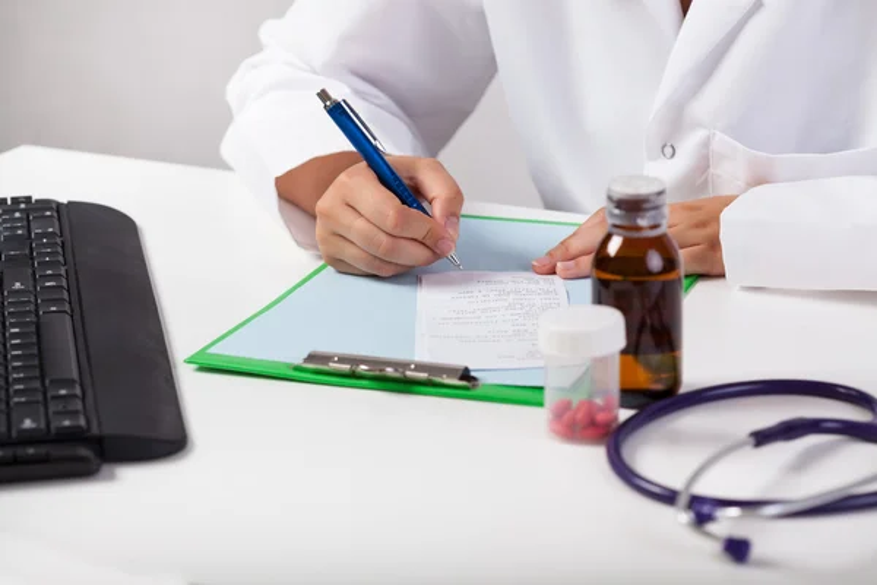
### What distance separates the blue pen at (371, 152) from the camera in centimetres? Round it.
Along the camera's viewing axis, the blue pen at (371, 152) is 111cm out.

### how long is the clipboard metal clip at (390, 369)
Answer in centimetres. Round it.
Measured end to end, the clipboard metal clip at (390, 369) is approximately 9cm.

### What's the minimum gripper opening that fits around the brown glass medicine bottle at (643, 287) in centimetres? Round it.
For the brown glass medicine bottle at (643, 287), the width is 4cm.

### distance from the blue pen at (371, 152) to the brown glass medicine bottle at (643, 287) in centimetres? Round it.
In the real scene, the blue pen at (371, 152) and the brown glass medicine bottle at (643, 287) are separated by 28cm, point to point.

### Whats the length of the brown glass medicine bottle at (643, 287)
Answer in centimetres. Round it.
The longest measurement of the brown glass medicine bottle at (643, 287) is around 11cm.

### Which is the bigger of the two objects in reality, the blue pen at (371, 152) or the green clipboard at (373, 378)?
Of the blue pen at (371, 152) and the green clipboard at (373, 378), the one you would call bigger is the green clipboard.

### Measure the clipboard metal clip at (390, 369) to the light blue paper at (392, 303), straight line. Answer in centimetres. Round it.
From the clipboard metal clip at (390, 369) to the light blue paper at (392, 303) it is 11cm.

